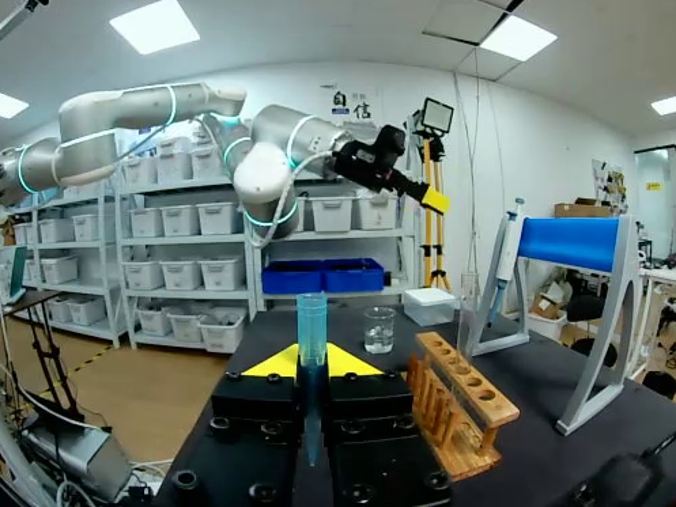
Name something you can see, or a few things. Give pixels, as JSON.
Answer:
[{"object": "rack", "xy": [460, 407]}, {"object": "beaker", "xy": [381, 328]}]

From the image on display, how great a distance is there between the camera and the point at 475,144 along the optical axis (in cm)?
257.4

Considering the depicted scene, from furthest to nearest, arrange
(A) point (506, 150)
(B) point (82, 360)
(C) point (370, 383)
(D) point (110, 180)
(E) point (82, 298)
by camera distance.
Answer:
(A) point (506, 150)
(E) point (82, 298)
(D) point (110, 180)
(B) point (82, 360)
(C) point (370, 383)

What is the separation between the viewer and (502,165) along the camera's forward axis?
8.620 ft

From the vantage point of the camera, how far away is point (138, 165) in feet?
5.89

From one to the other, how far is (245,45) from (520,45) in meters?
2.51

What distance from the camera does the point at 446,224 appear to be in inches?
102.04

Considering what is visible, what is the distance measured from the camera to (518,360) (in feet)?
1.46

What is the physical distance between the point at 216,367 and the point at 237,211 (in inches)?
46.72

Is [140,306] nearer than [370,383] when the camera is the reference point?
No

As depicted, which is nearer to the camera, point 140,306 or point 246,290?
point 246,290

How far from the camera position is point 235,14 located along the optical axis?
4.872 feet

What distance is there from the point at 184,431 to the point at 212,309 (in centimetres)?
122.3

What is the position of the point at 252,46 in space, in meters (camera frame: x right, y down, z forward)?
(-0.729, -1.846, 1.991)

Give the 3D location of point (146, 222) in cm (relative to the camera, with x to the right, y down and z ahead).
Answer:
(-150.8, -23.8, 189.4)

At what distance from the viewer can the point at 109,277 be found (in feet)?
7.27

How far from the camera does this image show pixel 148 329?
1.99 metres

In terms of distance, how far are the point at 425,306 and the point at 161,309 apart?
2267mm
